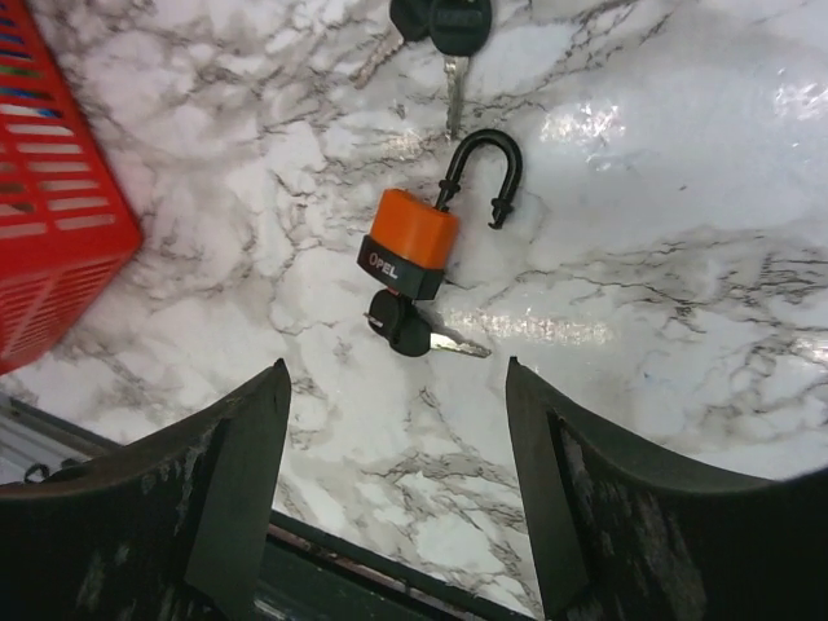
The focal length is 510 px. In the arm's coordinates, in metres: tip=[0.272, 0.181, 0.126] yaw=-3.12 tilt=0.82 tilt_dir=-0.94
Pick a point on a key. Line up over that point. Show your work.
Key: pixel (458, 22)
Going straight down, the gripper lands at: (528, 308)
Gap right in the picture ≈ -0.030 m
Gap up in the picture ≈ 0.126 m
Picture right, in the arm's axes = (cos(yaw), sin(yaw)) = (cos(-3.12), sin(-3.12)) = (-1.000, -0.022)
Picture up, in the arm's axes = (-sin(yaw), cos(yaw)) = (0.022, -1.000)
Move = gap right * picture right + gap up * picture up = -0.030 * (-1.000, -0.022) + 0.126 * (0.022, -1.000) = (0.033, -0.125) m
Target = tip + move = (0.272, 0.181) + (0.033, -0.125) = (0.305, 0.056) m
Length of the move = sqrt(0.033^2 + (-0.125)^2) = 0.129 m
Lined up to begin with (within 0.02 m)? 0.129 >= 0.02, so no
